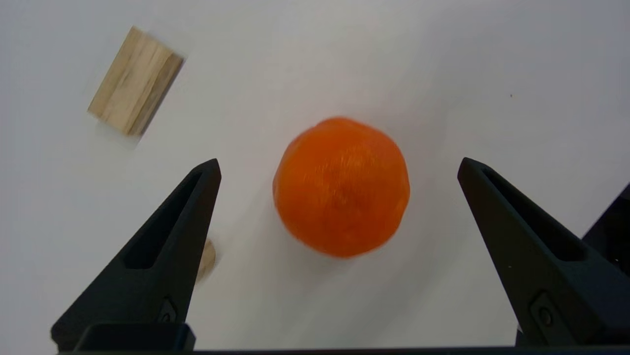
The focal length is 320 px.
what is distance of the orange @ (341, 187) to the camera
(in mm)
141 mm
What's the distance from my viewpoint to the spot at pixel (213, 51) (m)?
0.206 m
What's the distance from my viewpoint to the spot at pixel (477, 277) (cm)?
22.2 cm
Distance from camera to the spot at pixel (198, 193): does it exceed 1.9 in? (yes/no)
yes
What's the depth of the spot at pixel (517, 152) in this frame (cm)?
21.1 cm
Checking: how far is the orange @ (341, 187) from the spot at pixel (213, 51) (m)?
0.134 m
